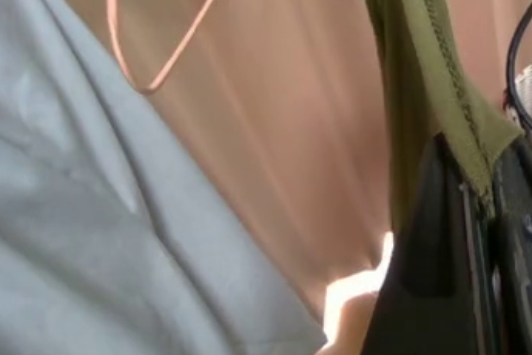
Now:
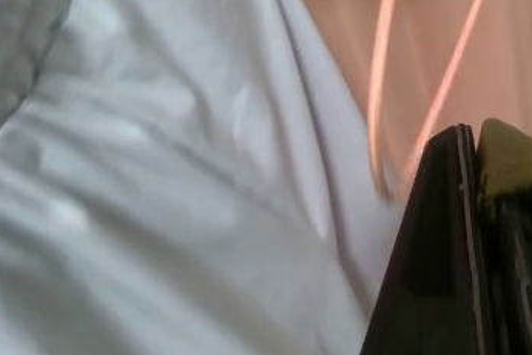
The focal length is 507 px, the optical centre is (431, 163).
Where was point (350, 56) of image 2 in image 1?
[143, 70]
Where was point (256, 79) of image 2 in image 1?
[36, 68]
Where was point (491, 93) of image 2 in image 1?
[292, 93]
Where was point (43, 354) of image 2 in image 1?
out of view
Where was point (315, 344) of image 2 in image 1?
[142, 304]
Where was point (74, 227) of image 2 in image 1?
out of view
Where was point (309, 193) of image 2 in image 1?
[111, 172]
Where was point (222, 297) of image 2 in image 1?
[33, 250]
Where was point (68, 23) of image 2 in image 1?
out of view
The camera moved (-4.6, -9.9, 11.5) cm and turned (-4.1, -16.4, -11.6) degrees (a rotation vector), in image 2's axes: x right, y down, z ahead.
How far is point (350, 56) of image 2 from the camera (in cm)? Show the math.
In image 1: (143, 70)
Lens distortion: small
With the camera's turn undone = (143, 70) rotated by (4.1, 16.4, 11.6) degrees = (333, 6)
Disparity in y = 6 - 56 = -50 px
Pixels from centre = 6 - 163 = -157 px
Depth = (focal length * move down - pixels from centre * move ahead) / disparity = (507 * (-9.9) - (-157) * 11.5) / (-50) = (-5019.3 - (-1805.5)) / (-50) = -3213.8 / (-50) = 64.3 cm
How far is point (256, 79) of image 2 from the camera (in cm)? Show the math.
In image 1: (36, 68)
Lens distortion: small
With the camera's turn undone = (36, 68) rotated by (4.1, 16.4, 11.6) degrees = (251, -7)
Disparity in y = -7 - 79 = -86 px
Pixels from centre = -7 - 163 = -170 px
Depth = (focal length * move down - pixels from centre * move ahead) / disparity = (507 * (-9.9) - (-170) * 11.5) / (-86) = (-5019.3 - (-1955)) / (-86) = -3064.3 / (-86) = 35.6 cm
